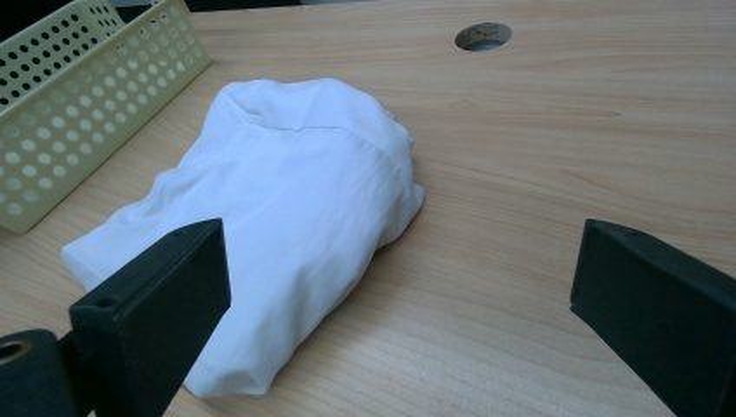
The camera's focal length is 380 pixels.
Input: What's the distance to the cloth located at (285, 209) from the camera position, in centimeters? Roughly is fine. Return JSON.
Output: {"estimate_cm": 21}
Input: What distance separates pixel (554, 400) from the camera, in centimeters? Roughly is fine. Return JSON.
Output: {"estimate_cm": 16}
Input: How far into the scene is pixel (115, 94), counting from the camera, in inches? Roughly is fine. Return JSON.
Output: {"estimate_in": 14}
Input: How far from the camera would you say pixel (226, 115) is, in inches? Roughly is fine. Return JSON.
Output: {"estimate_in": 11}
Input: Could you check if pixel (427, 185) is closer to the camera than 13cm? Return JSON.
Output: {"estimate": false}
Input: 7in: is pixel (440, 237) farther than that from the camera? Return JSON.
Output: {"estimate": true}
